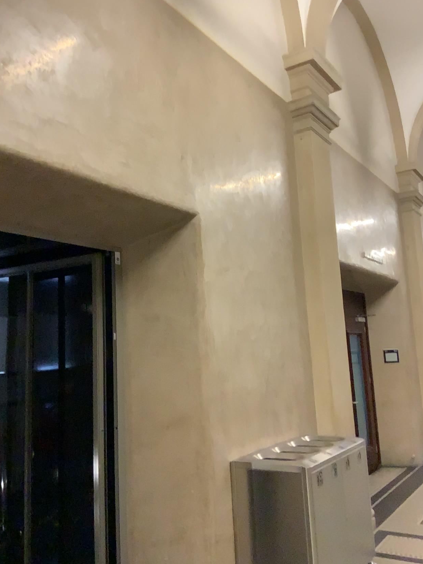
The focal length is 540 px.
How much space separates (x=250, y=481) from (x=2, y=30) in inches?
126

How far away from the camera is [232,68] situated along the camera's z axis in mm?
4612

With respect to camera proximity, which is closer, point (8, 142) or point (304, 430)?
point (8, 142)

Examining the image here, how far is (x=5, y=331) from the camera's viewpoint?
466 cm

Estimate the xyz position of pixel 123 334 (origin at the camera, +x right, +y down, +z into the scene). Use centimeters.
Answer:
(-64, 37, 390)

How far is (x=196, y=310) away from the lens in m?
3.77

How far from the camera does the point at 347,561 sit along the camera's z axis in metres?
4.26

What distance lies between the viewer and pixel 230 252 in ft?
13.7

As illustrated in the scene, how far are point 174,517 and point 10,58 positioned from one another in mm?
2936

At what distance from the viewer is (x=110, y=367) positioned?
12.6 feet

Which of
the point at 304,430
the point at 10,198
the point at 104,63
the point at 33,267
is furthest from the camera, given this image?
the point at 304,430

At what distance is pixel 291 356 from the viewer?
4.85m

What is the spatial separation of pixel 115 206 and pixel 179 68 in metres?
1.27

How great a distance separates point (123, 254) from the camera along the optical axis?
156 inches

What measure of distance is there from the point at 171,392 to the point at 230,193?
1.61 metres

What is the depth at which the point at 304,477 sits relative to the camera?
3.53 metres

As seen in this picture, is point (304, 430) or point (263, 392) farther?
point (304, 430)

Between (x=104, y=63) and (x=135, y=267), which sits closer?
(x=104, y=63)

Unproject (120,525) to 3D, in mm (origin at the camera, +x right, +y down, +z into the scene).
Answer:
(-619, 1652, 3730)

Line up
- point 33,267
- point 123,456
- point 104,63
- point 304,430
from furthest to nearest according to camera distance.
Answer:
1. point 304,430
2. point 33,267
3. point 123,456
4. point 104,63

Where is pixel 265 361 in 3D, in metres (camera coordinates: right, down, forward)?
(0.44, 0.65, 4.43)

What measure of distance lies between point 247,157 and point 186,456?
2.47 meters

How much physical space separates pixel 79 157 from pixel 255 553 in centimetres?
287
